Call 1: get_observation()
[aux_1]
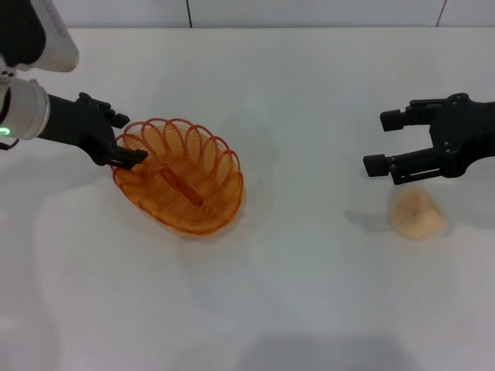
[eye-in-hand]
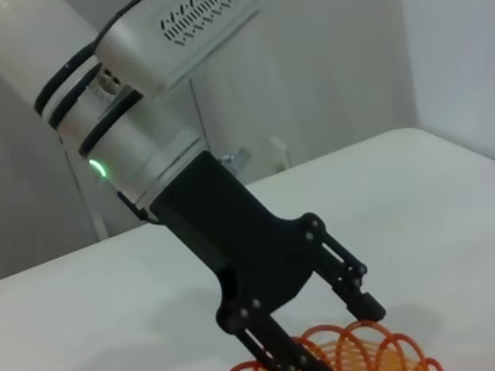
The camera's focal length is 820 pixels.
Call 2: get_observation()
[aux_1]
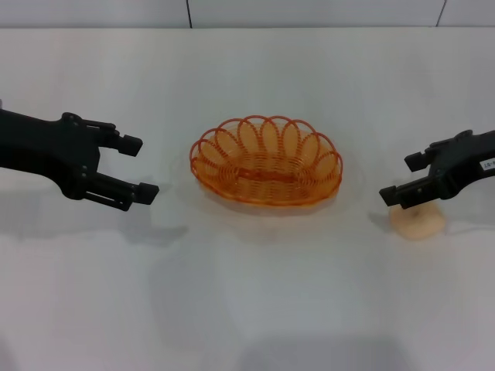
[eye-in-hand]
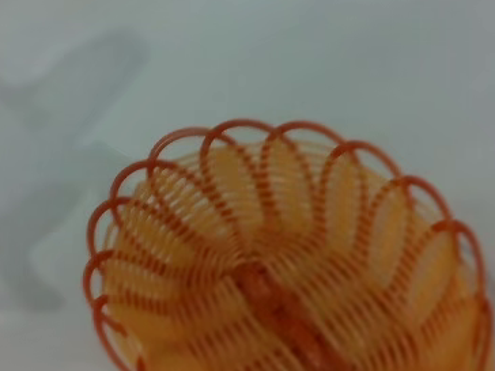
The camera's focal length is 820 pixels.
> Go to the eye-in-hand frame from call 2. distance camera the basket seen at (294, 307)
about 34.5 centimetres
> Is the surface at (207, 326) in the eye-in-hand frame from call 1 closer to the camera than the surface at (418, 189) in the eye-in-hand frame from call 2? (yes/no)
no
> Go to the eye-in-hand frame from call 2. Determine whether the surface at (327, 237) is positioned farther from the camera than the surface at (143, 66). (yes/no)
no
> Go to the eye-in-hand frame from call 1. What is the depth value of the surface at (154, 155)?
about 41.7 centimetres
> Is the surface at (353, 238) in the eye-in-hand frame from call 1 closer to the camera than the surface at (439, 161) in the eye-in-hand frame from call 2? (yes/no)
no
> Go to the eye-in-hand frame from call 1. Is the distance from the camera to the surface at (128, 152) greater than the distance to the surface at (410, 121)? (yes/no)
no
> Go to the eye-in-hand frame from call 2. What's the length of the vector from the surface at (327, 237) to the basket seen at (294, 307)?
about 3.7 centimetres
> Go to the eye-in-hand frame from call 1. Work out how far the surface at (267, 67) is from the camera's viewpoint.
about 148.8 centimetres
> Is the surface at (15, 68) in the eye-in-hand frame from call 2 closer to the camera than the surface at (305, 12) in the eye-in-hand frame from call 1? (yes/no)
yes
